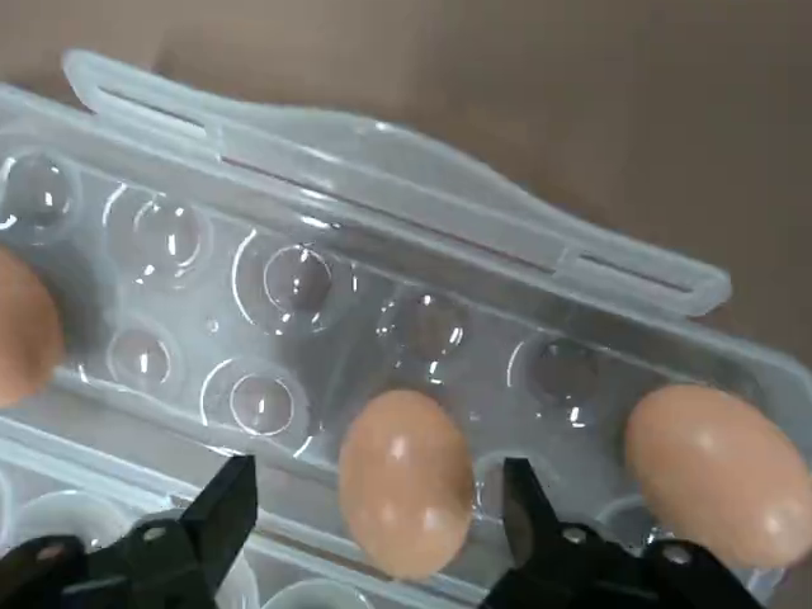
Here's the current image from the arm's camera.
What left/right and up/down correction puts the light-brown egg at <32, 343> dead ahead of the jaws?
A) 11cm right, 4cm up B) 11cm left, 4cm up C) 11cm right, 4cm down D) 11cm left, 4cm down
B) 11cm left, 4cm up
